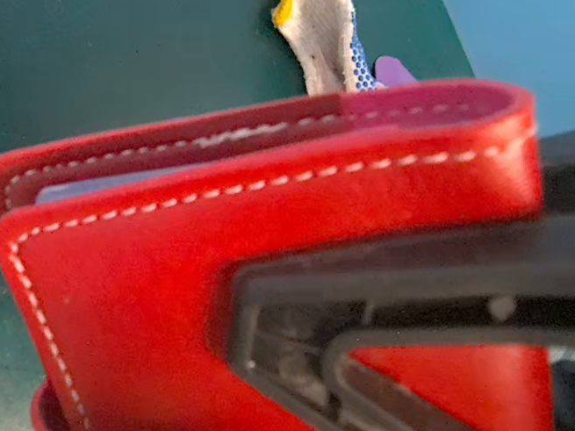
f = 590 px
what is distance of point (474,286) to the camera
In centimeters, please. From the viewpoint of this photo, point (474,286) is 7.2 cm away.
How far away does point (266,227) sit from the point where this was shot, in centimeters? From the viewpoint of this photo, point (266,227) is 7.8 cm away.
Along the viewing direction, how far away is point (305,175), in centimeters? From the viewpoint of this photo, point (305,175) is 7.5 cm away.
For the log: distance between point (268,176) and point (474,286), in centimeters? As the crow flies, point (268,176) to point (474,286) is 2.6 cm.
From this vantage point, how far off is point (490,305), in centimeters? The depth of point (490,305) is 7.5 cm.
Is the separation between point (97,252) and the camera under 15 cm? yes
